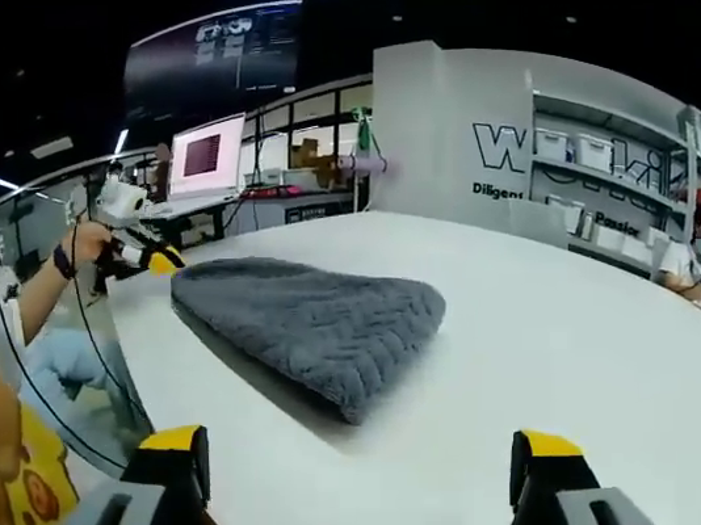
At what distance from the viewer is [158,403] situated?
0.18 m

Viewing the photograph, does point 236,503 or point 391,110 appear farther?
point 391,110

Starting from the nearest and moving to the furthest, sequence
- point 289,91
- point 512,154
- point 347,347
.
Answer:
point 347,347 < point 289,91 < point 512,154

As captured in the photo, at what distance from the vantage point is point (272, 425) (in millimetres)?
174

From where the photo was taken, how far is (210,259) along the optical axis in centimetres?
59.0

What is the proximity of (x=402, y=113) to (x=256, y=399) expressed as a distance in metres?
3.10

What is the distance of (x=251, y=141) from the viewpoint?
5009mm

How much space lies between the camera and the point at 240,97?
65.0cm

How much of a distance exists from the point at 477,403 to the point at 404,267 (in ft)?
1.17

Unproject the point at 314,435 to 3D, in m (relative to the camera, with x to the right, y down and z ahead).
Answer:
(-0.027, 0.122, 0.168)

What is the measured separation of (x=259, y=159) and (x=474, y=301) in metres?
5.48

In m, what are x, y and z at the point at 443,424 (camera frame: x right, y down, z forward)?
(0.070, 0.121, 0.174)

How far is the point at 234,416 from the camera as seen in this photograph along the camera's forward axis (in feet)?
0.58

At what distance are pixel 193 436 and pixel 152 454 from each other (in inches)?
0.86

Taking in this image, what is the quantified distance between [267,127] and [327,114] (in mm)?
1523

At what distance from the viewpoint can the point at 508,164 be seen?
2237 mm

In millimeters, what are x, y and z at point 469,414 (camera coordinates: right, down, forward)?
(96, 119, 182)

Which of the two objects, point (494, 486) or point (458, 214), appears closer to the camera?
point (494, 486)

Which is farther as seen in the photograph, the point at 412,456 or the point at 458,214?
the point at 458,214

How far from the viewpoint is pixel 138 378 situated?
0.20 meters

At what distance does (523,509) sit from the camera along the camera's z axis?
0.04m

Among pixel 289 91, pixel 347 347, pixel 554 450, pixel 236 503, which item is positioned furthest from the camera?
pixel 289 91

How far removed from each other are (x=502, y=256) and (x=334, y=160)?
8.365 ft
